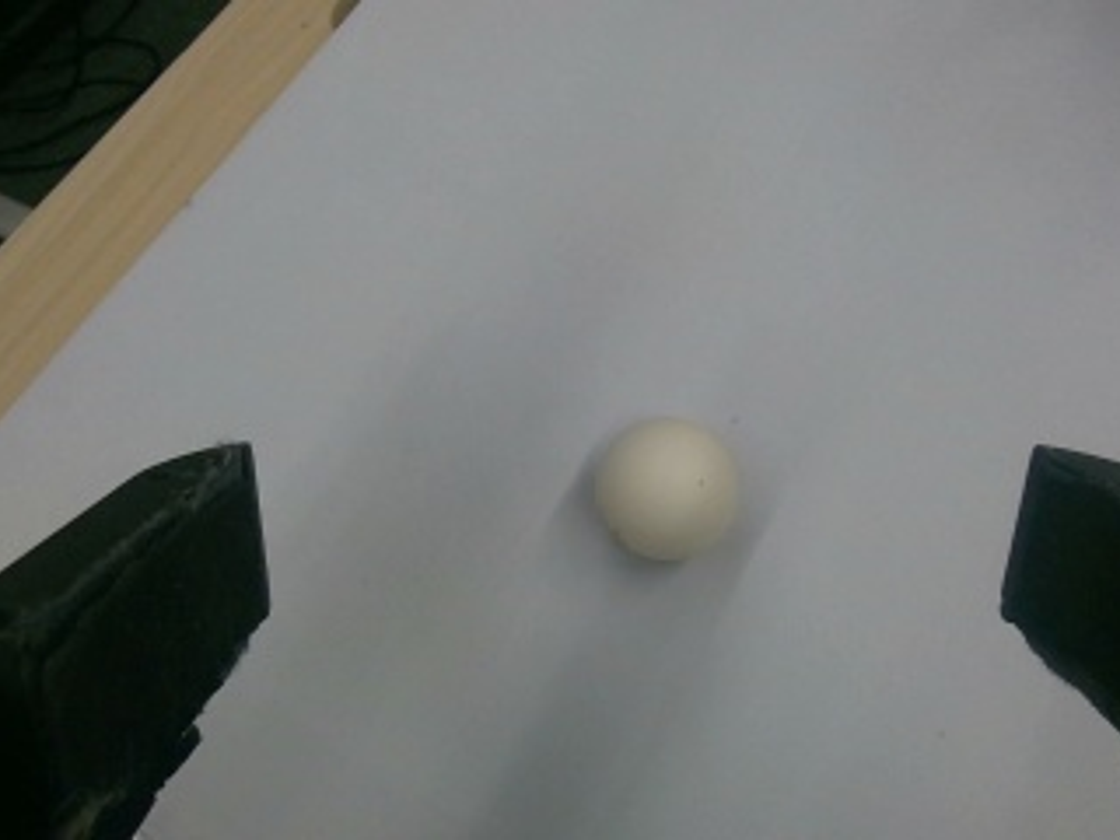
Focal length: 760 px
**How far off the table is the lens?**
Approx. 23.2 cm.

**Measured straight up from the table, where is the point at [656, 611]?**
Approx. 0.0 cm.

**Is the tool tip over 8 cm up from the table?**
Yes.

